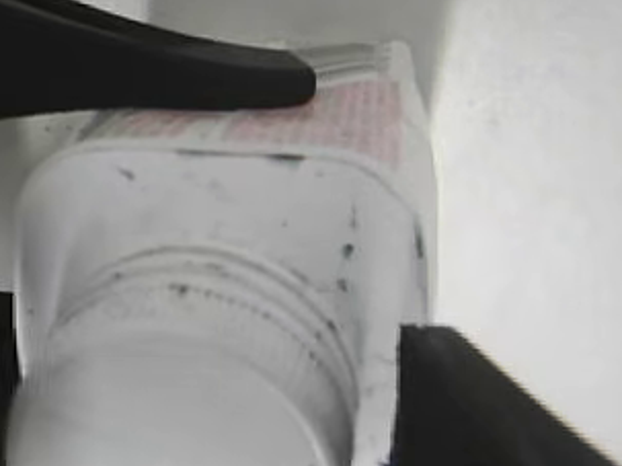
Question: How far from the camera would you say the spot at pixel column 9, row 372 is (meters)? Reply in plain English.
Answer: By my estimate, the spot at pixel column 9, row 372 is 0.174 metres from the camera.

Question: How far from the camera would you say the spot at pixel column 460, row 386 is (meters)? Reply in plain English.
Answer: By my estimate, the spot at pixel column 460, row 386 is 0.104 metres from the camera.

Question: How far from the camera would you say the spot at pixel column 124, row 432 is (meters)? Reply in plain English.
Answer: By my estimate, the spot at pixel column 124, row 432 is 0.107 metres from the camera.

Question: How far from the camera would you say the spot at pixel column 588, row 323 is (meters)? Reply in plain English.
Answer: By my estimate, the spot at pixel column 588, row 323 is 0.237 metres from the camera.

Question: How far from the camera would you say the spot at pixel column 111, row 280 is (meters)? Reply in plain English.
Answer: By my estimate, the spot at pixel column 111, row 280 is 0.118 metres from the camera.

